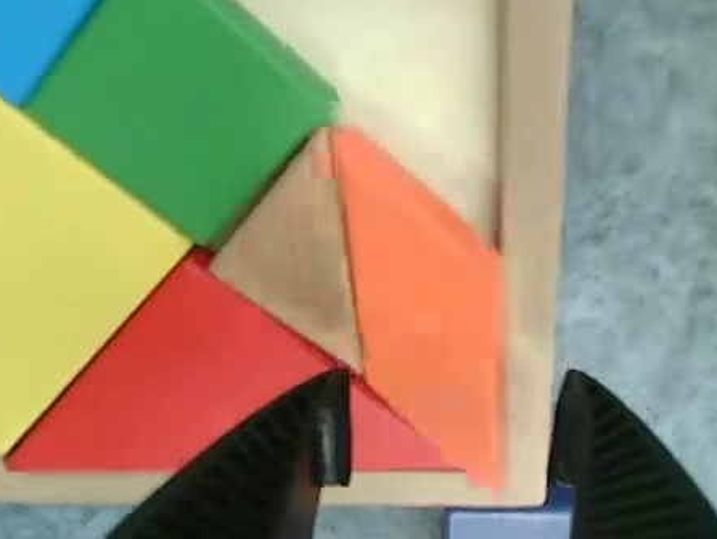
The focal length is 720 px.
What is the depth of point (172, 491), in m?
0.09
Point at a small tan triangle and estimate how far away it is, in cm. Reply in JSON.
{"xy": [294, 264], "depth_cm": 12.4}
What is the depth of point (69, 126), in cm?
11.5
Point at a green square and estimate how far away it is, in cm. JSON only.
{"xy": [179, 110], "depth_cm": 11.4}
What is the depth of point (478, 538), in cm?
16.4
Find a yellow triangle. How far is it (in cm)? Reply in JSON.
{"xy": [20, 258], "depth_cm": 12.7}
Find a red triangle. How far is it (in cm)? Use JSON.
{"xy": [196, 394], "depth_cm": 13.8}
